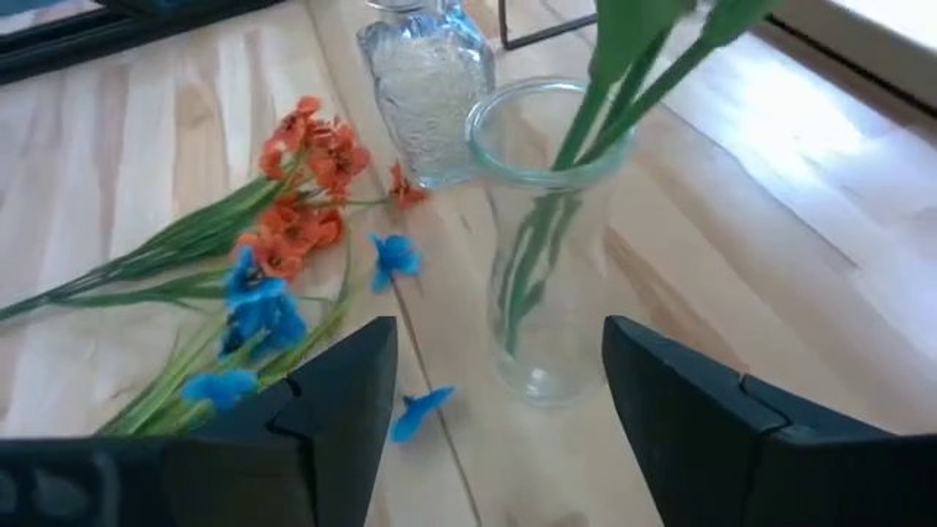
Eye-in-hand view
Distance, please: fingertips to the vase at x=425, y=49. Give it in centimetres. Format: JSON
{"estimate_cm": 18.6}
